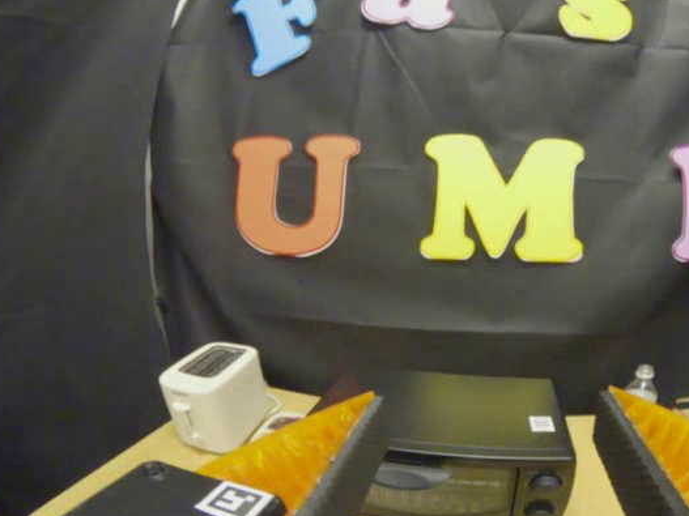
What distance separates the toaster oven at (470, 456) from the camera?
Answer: about 0.400 m
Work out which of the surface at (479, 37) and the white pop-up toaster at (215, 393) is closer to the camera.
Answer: the white pop-up toaster at (215, 393)
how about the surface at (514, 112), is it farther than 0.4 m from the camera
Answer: yes
